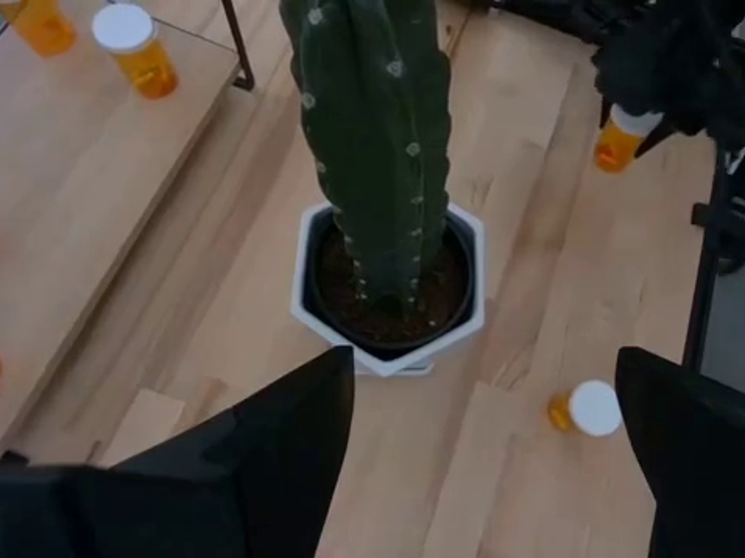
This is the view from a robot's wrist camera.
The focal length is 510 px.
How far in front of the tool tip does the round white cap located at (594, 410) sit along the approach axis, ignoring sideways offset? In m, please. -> 0.26 meters
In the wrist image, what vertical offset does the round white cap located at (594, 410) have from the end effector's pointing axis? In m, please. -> 0.19 meters down
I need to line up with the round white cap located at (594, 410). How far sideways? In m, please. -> 0.11 meters right
